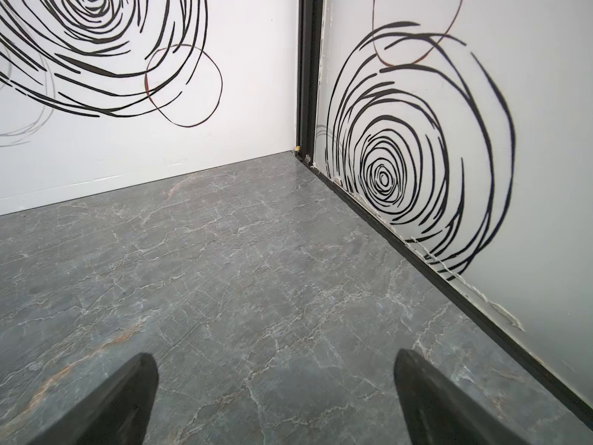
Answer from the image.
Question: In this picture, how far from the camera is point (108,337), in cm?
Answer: 20.3 centimeters

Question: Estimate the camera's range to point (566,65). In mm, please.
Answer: 189 millimeters

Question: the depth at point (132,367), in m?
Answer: 0.077 meters

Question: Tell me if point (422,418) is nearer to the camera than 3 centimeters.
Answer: no

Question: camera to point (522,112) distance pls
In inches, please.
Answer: 8.6 inches

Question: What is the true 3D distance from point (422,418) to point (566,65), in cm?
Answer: 24.1 centimeters

